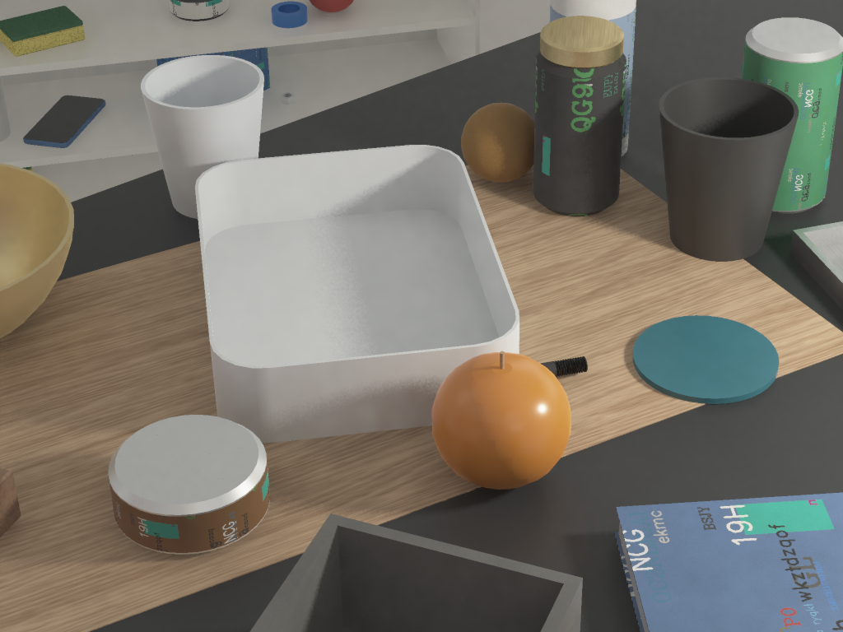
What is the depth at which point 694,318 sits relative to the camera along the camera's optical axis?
1078 millimetres

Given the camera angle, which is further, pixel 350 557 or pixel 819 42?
pixel 819 42

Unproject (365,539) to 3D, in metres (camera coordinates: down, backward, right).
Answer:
(0.107, -0.818, -0.027)

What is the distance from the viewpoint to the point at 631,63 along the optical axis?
1.23m

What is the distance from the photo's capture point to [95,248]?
3.838 feet

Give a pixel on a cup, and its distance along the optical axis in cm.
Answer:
(202, 128), 114.9 cm

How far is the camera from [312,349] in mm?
1059

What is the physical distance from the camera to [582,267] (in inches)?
44.81

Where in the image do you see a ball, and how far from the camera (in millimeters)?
(499,142), 1198 millimeters

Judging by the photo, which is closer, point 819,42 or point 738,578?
point 738,578

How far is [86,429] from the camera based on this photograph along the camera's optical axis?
1000 millimetres

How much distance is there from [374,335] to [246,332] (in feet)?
0.27

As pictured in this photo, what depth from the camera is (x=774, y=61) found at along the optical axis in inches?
44.51

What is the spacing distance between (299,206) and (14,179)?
0.19 meters

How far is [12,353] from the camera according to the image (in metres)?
1.07

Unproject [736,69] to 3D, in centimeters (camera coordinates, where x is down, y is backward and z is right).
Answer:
(-20.0, -138.6, 25.5)

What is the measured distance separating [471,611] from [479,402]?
132 millimetres

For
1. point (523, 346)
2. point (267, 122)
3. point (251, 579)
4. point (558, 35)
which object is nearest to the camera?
point (251, 579)

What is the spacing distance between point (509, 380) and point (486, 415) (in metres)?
0.02
